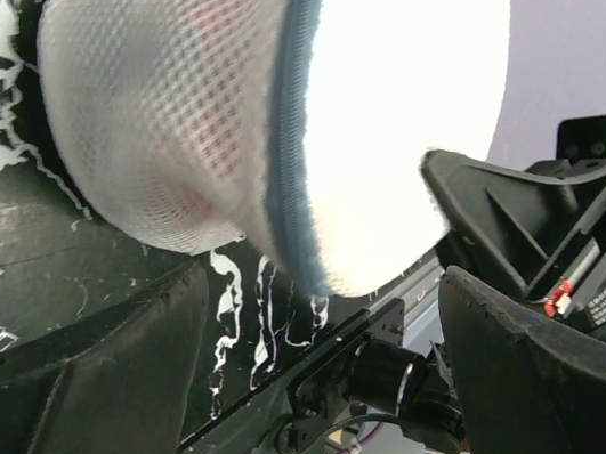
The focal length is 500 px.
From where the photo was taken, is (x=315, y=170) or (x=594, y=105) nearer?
(x=315, y=170)

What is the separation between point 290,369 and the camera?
406 millimetres

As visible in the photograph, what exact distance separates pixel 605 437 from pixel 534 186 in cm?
20.7

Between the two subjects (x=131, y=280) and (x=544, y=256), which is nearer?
(x=544, y=256)

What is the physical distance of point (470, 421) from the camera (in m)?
0.117

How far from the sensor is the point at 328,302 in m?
0.432

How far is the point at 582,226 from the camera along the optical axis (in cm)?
24.4

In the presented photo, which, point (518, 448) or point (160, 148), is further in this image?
point (160, 148)

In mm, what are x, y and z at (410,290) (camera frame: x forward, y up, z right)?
(580, -75, 128)

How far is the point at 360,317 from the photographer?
0.485 meters

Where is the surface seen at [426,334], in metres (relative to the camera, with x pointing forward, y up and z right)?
(0.649, -0.143, 0.164)

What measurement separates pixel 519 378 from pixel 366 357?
382mm

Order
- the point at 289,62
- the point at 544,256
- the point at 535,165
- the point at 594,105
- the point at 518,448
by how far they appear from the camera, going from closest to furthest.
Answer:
the point at 518,448, the point at 289,62, the point at 544,256, the point at 535,165, the point at 594,105

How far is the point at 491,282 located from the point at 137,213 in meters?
0.164

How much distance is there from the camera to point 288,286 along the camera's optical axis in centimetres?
38.0

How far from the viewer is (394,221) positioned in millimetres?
198

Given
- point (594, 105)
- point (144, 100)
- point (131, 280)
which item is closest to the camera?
point (144, 100)

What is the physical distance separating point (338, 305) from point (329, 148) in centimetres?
31.9

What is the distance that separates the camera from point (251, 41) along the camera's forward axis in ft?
0.434

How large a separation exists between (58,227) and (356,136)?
0.147 metres

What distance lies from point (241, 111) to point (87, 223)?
0.135 m

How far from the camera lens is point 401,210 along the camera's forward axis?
202mm

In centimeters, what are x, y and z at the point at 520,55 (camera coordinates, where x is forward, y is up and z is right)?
(56.8, 20.5, 26.1)
